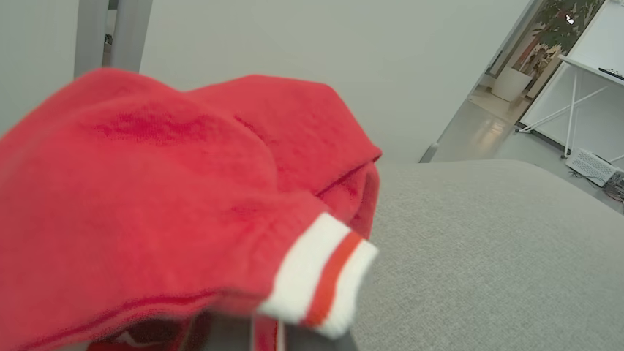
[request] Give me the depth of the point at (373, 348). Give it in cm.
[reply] 21.0 cm or so.
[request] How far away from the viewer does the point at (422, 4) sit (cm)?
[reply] Approximately 73.5 cm.
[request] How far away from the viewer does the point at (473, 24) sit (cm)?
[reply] The depth is 89.1 cm.
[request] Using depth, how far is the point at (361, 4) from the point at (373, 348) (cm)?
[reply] My estimate is 57.9 cm.
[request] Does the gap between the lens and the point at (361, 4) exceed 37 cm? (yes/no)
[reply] Yes
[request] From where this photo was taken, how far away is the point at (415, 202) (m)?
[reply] I'd say 0.407 m.
